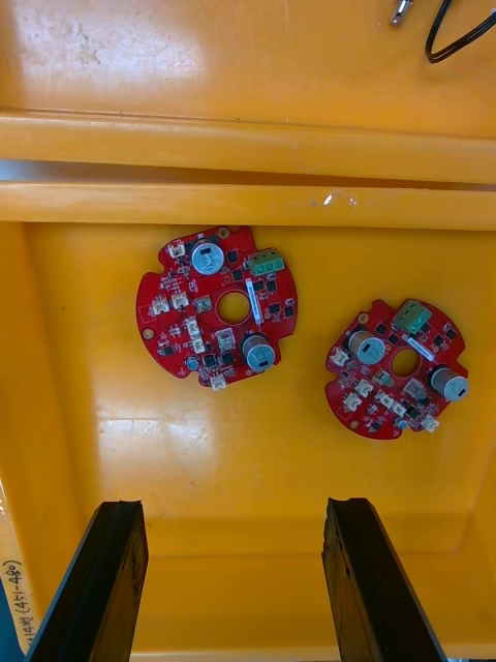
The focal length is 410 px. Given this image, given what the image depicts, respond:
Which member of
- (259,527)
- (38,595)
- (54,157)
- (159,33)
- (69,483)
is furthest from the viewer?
(259,527)

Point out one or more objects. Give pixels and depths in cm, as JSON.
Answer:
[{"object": "yellow bin", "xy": [61, 363], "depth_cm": 24.9}, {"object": "spare boards", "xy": [216, 307], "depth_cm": 22.9}]

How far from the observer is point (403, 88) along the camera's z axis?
0.647 ft

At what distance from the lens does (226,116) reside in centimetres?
19.9

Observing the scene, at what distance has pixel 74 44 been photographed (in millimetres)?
186

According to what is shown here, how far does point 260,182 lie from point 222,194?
0.01 metres

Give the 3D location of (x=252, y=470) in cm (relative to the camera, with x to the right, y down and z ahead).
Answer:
(1.0, 10.5, 28.6)

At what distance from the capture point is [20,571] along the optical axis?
0.732ft

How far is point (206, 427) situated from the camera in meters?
0.27

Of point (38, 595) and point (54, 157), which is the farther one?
point (38, 595)

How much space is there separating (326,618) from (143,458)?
17.0cm

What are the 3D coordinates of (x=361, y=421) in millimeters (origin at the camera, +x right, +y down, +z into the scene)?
(77, 63, 254)

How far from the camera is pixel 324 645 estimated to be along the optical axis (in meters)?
0.27

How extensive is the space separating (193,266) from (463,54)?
16.6 cm

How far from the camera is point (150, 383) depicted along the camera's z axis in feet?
0.84

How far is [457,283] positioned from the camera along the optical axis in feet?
0.78

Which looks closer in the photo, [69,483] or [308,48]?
[308,48]

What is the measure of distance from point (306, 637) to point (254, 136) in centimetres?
30.9
